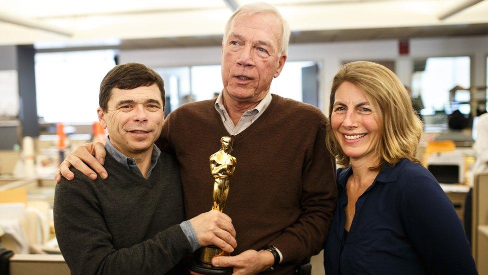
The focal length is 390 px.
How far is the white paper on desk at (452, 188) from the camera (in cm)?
372.3
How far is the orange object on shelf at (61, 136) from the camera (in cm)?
492.6
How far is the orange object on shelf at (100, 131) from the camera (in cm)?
522.9
